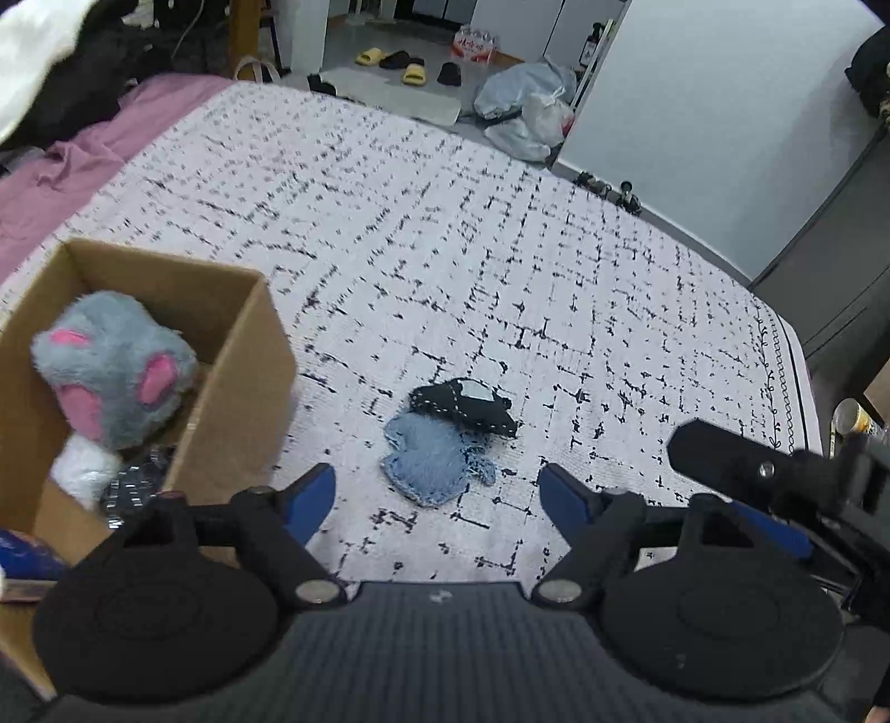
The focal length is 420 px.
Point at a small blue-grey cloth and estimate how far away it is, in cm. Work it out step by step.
Position in the image: (434, 462)
Edges: (418, 414), (451, 498)
Span in pixels = √((451 - 418)² + (498 - 414)²) = 90 px
Physical span ≈ 5.4 cm
Distance = focal length × physical span / span in pixels = 420 × 5.4 / 90 = 25.2 cm
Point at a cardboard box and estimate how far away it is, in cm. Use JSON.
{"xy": [227, 430], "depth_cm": 15.0}
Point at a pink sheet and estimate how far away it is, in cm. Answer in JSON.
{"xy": [149, 114], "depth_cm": 40.2}
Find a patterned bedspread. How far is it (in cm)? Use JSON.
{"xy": [415, 254], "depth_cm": 33.8}
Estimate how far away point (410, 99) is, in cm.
142.4
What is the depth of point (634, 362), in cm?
33.5
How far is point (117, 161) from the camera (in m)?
0.349
